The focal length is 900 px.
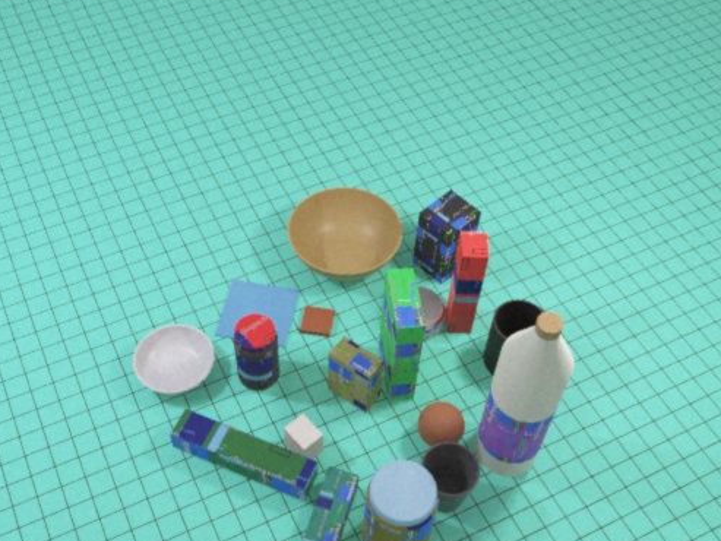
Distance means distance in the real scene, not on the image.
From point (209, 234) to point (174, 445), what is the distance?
396 mm

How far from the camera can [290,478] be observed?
1.193 meters

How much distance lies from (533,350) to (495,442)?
0.199m

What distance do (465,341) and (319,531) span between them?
0.392m

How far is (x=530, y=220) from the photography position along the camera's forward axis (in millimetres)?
1549

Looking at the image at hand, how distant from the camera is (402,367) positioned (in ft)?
4.088

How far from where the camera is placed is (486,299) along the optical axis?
1.440 meters

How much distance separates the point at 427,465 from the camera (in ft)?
3.940

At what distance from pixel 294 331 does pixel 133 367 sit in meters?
0.250

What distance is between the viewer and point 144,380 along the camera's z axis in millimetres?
1295

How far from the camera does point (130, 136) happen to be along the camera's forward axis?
1640mm

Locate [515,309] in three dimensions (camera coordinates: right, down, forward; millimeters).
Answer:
(228, 57, 1331)

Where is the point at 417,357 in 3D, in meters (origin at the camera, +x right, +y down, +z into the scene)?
(0.078, 0.119, 1.230)

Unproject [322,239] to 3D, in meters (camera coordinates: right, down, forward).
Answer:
(-0.064, -0.052, 1.497)

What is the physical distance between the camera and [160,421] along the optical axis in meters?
1.281

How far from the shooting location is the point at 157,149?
1.621m

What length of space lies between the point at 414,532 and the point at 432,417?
0.652 feet
